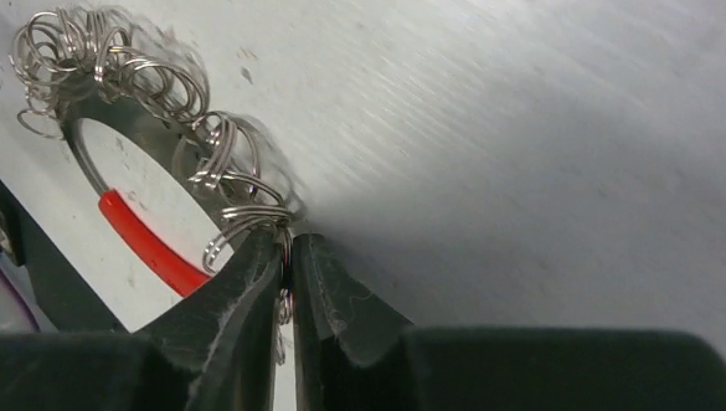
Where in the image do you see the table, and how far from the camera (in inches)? x=544, y=62, 3.5 inches
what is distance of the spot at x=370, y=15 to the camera Its depth is about 4.1 inches.
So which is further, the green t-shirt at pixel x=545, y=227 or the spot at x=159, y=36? This photo doesn't show any green t-shirt.
